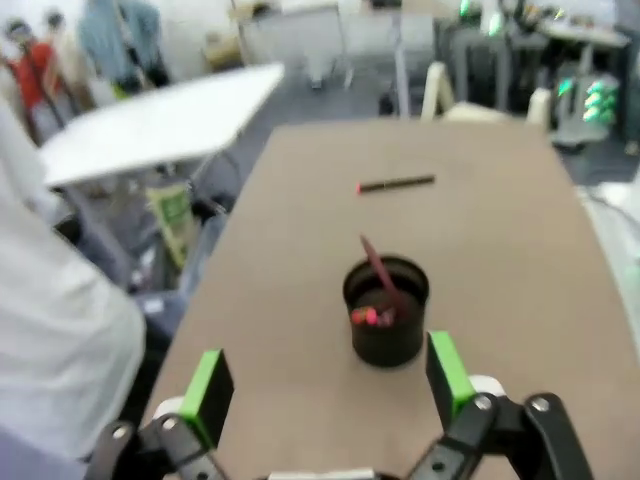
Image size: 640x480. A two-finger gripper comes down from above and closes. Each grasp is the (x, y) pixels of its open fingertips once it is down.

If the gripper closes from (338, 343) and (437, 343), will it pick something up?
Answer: No

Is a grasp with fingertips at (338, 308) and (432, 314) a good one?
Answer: Yes

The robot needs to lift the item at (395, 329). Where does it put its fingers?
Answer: [[342, 307], [432, 302]]

